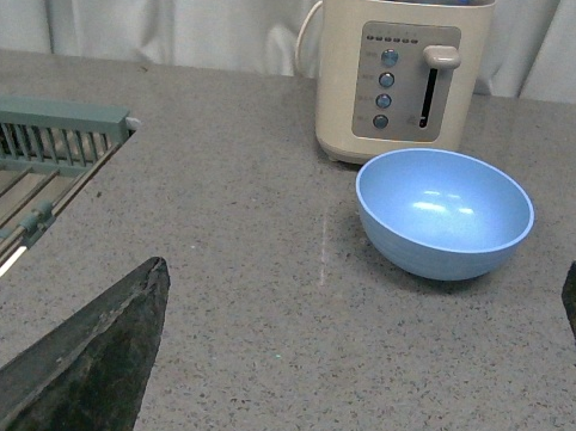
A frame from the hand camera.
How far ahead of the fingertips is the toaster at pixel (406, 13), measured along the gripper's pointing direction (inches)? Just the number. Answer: 13.3
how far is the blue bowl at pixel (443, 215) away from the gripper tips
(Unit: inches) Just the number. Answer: 13.2
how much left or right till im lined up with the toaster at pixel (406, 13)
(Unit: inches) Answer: right 2.6
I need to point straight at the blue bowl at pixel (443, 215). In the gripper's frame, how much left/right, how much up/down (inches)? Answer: right 4.0 / down 6.5
